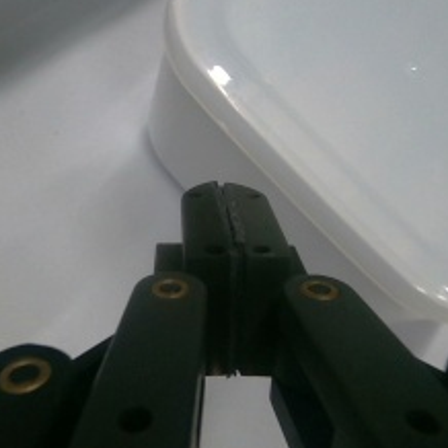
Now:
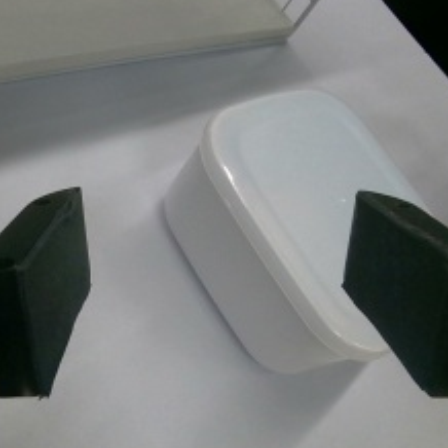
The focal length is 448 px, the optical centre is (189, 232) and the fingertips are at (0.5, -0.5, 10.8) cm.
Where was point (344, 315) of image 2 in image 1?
[434, 259]
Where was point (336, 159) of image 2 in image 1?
[389, 2]
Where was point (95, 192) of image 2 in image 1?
[54, 139]
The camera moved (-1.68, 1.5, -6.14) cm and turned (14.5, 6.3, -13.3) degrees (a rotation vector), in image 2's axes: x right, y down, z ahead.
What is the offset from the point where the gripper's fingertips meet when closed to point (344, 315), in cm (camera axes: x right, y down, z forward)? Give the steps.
In image 1: (434, 259)
Lens distortion: small
Corrected for the turn = (434, 259) rotated by (-14.5, -6.3, 13.3) degrees = (361, 424)
Disparity in y = 424 − 315 = 109 px
Pixels from centre = 424 − 232 = 192 px
Depth = (focal length × move down − pixels from centre × move ahead) / disparity = (448 × 1.5 − 192 × (-6.14)) / 109 = (672 − (-1178.88)) / 109 = 1850.88 / 109 = 17.0 cm
Right of the camera = (x − centre x) × depth / focal length = (344 − 189) × 17.0 / 448 = 5.9 cm
Down from the camera = (y − centre y) × depth / focal length = (315 − 232) × 17.0 / 448 = 3.1 cm
Offset = (right, down, depth) − fingertips = (5.9, 3.1, 17.0) − (0.5, -0.5, 10.8) = (5.4, 3.6, 6.2) cm
Between the fingers? no
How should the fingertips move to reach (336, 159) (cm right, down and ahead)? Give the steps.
In image 1: (389, 2)
Lens distortion: small, but the parallax is too slight for a reliable depth
Estimated depth ≈ 21.9 cm
Right of the camera = (x − centre x) × depth / focal length = (336 − 189) × 21.9 / 448 = 7.2 cm
Down from the camera = (y − centre y) × depth / focal length = (159 − 232) × 21.9 / 448 = -3.6 cm
Offset = (right, down, depth) − fingertips = (7.2, -3.6, 21.9) − (0.5, -0.5, 10.8) = (6.7, -3.1, 11.1) cm
Between the fingers? no
